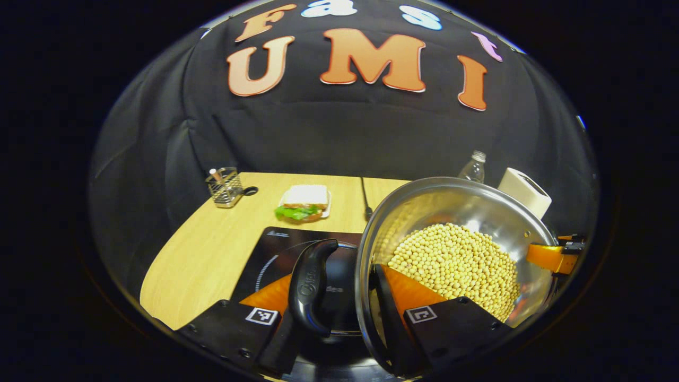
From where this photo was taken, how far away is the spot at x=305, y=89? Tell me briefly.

Estimated at 47.9cm.

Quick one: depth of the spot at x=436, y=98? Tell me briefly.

I'd estimate 42.1cm.

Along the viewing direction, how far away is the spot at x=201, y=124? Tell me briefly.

Roughly 52.4cm.

